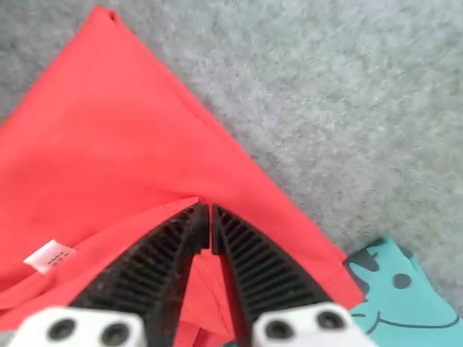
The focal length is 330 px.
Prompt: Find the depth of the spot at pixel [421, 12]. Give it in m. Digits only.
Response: 0.147

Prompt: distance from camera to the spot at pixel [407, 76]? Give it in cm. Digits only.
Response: 15.7

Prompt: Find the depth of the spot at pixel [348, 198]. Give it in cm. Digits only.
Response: 17.8

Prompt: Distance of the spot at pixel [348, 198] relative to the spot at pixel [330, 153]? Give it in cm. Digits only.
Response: 2.8

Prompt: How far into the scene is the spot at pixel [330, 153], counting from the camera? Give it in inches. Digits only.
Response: 6.6

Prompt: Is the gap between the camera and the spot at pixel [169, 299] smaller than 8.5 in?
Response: yes

